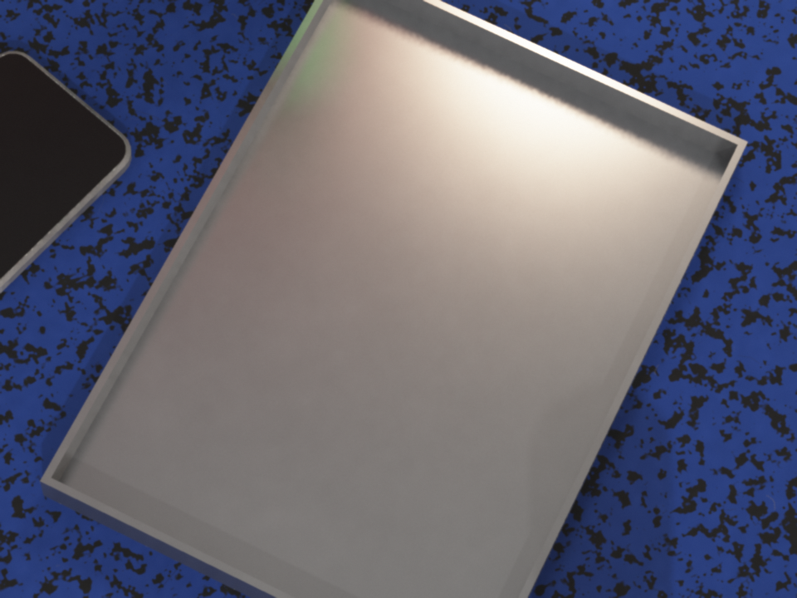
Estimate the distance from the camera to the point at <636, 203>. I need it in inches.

The point at <636, 203> sits 41.7 inches from the camera.

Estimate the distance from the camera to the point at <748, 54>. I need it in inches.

The point at <748, 54> sits 42.9 inches from the camera.

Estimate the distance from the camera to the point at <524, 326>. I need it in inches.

The point at <524, 326> sits 40.8 inches from the camera.

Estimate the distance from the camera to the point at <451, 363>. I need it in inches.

The point at <451, 363> sits 40.5 inches from the camera.

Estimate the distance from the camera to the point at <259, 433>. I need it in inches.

The point at <259, 433> sits 39.9 inches from the camera.

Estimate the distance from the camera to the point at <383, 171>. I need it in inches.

The point at <383, 171> sits 41.6 inches from the camera.

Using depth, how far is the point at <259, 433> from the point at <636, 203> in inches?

The point at <259, 433> and the point at <636, 203> are 7.3 inches apart.

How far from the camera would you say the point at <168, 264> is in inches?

The point at <168, 264> appears at a camera distance of 40.2 inches.

